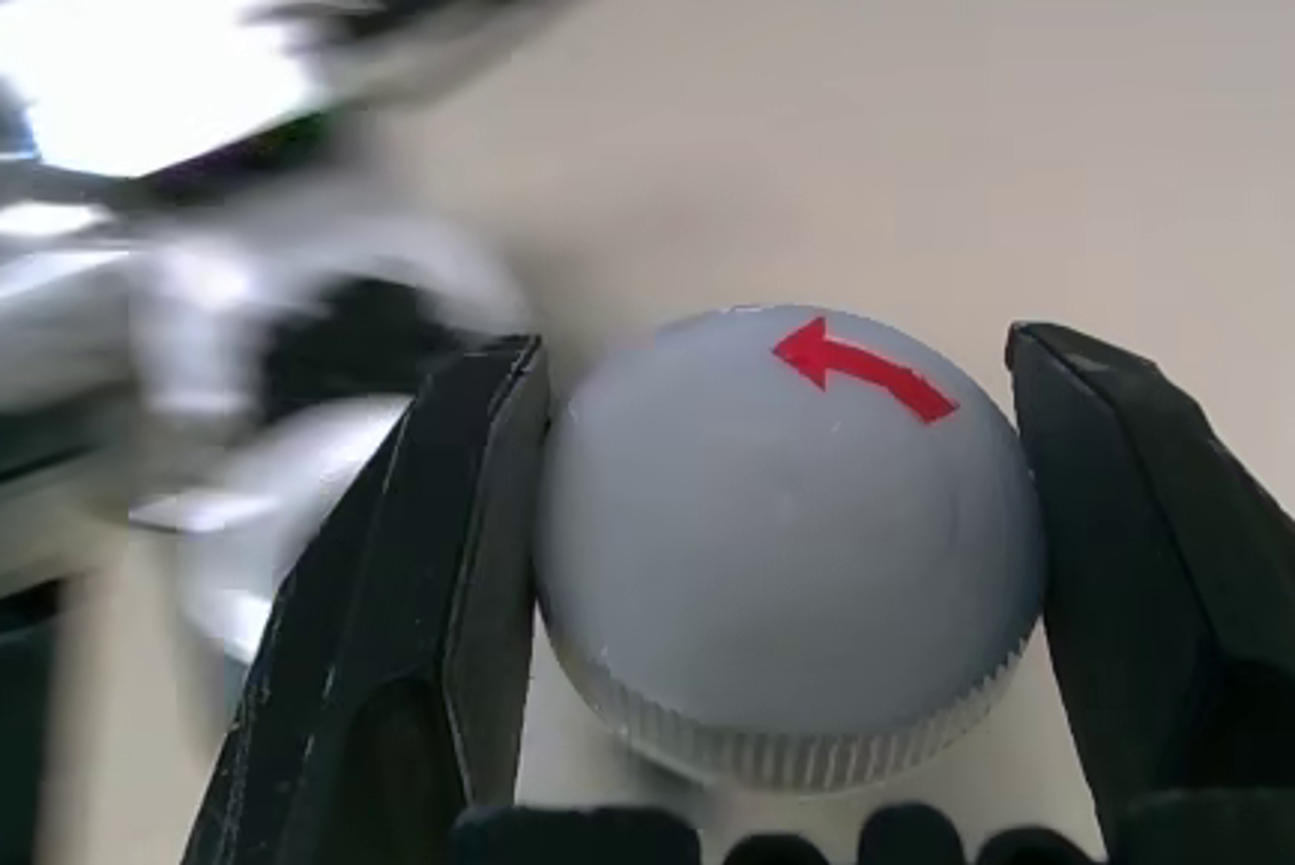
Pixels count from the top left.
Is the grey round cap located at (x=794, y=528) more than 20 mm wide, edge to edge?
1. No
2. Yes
2.
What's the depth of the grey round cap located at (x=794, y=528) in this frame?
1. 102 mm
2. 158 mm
1.
